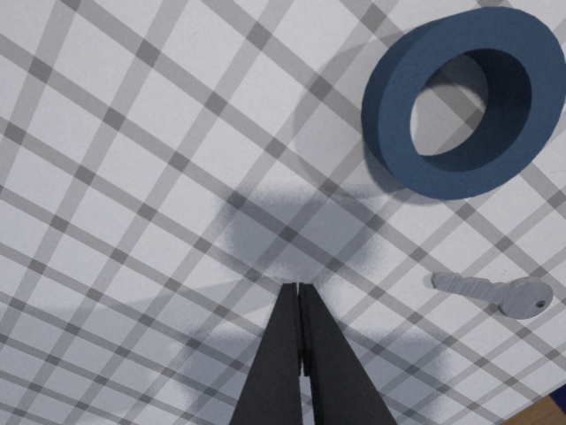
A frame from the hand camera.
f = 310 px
the point at 240,167 z distance from camera	11 centimetres.
the key at pixel 508,296 camera distance	13 centimetres.
camera range gap the point at 90,297 over the point at 74,119	3 centimetres.
distance from camera to the point at 28,30	9 centimetres.
est. distance the point at 485,301 to the key at pixel 508,296	1 centimetre.
